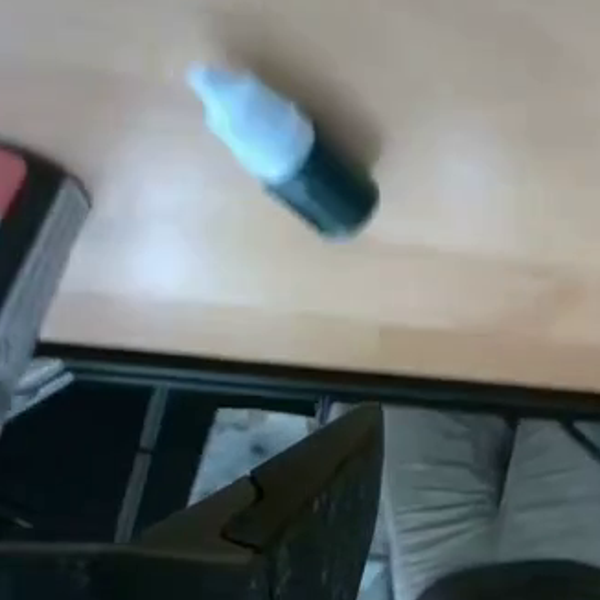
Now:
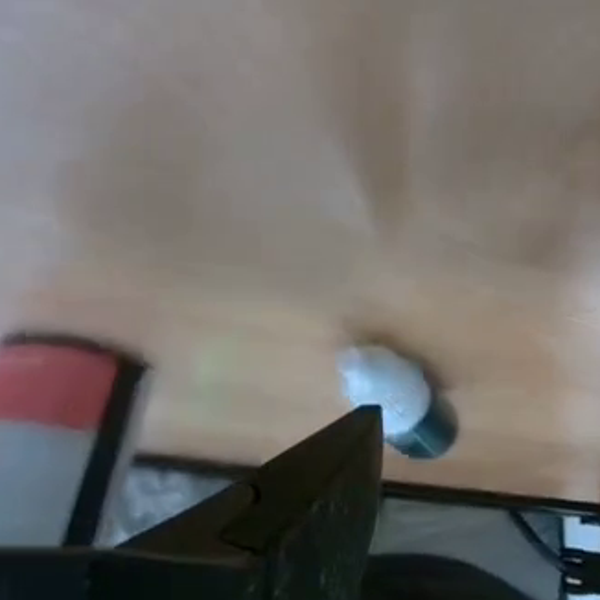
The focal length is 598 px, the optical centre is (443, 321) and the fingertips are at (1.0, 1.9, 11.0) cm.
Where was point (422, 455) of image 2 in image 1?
[325, 227]
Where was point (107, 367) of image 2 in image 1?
[18, 166]
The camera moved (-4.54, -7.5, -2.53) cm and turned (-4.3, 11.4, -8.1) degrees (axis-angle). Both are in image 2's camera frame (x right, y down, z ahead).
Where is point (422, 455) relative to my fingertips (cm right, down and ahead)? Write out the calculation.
Match in image 1: (325, 227)
Lens distortion: small
Without the rotation = (325, 227) rotated by (4.3, -11.4, 8.1) degrees = (211, 147)
Shift in y = 147 − 455 = -308 px
Pixels from centre = 147 − 321 = -174 px
Depth = (focal length × move down − pixels from centre × move ahead) ÷ shift = (598 × (-7.5) − (-174) × (-2.53)) ÷ (-308) = (-4485 − 440.22) ÷ (-308) = -4925.22 ÷ (-308) = 16.0 cm
Right of the camera = (x − centre x) × depth ÷ focal length = (422 − 443) × 16.0 ÷ 598 = -0.6 cm
Down from the camera = (y − centre y) × depth ÷ focal length = (455 − 321) × 16.0 ÷ 598 = 3.6 cm
Offset = (right, down, depth) − fingertips = (-0.6, 3.6, 16.0) − (1.0, 1.9, 11.0) = (-1.6, 1.7, 5.0) cm
Between the fingers? no
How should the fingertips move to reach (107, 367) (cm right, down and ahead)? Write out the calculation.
Match in image 1: (18, 166)
Lens distortion: small
Without the rotation = (18, 166) rotated by (4.3, -11.4, 8.1) degrees = (-173, 1)
Shift in y = 1 − 367 = -366 px
Pixels from centre = 1 − 321 = -320 px
Depth = (focal length × move down − pixels from centre × move ahead) ÷ shift = (598 × (-7.5) − (-320) × (-2.53)) ÷ (-366) = (-4485 − 809.6) ÷ (-366) = -5294.6 ÷ (-366) = 14.5 cm
Right of the camera = (x − centre x) × depth ÷ focal length = (107 − 443) × 14.5 ÷ 598 = -8.1 cm
Down from the camera = (y − centre y) × depth ÷ focal length = (367 − 321) × 14.5 ÷ 598 = 1.1 cm
Offset = (right, down, depth) − fingertips = (-8.1, 1.1, 14.5) − (1.0, 1.9, 11.0) = (-9.1, -0.8, 3.5) cm
Between the fingers? no
